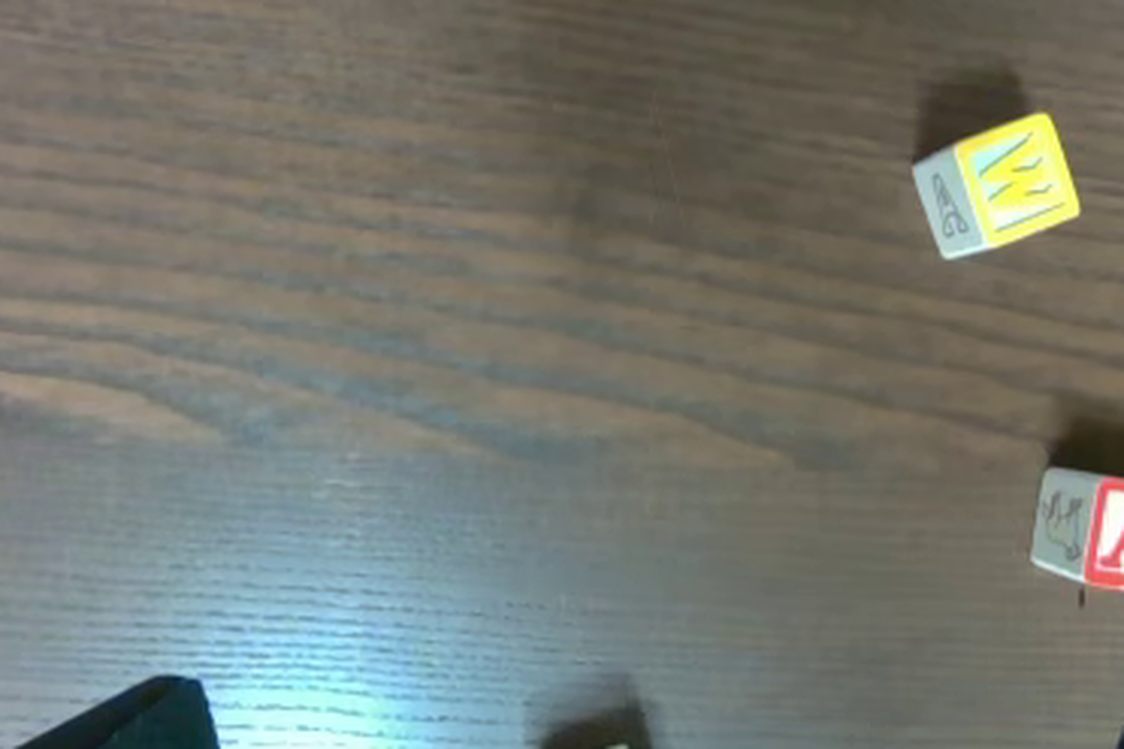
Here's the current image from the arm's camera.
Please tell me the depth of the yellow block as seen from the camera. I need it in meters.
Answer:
0.26 m
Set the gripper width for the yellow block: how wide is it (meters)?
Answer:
0.03 m
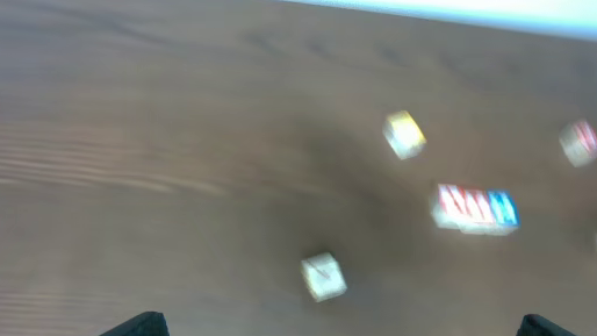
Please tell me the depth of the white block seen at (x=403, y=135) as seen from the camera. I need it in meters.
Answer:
0.46 m
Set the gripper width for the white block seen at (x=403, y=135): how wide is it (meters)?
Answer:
0.04 m
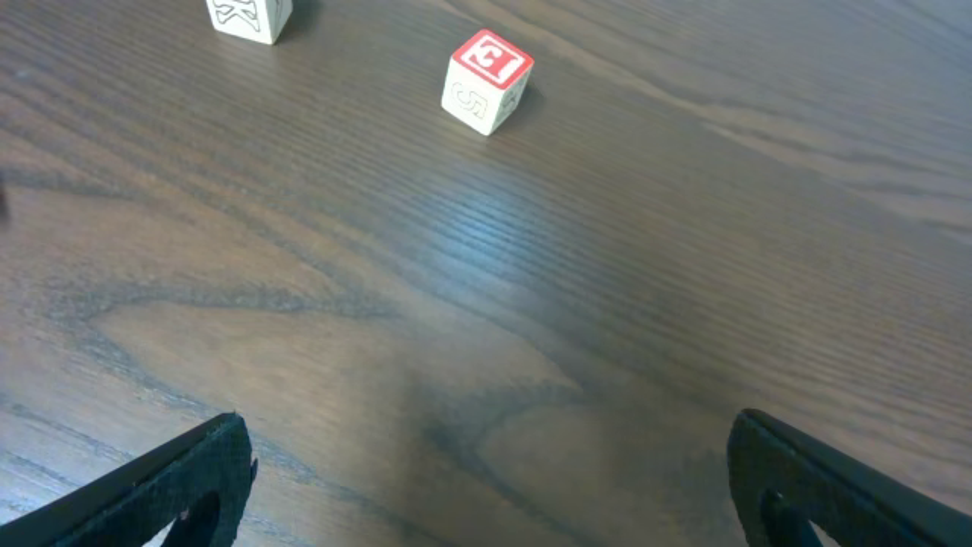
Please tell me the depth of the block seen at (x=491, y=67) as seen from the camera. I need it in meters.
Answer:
0.22 m
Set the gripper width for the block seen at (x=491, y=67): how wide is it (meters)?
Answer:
0.04 m
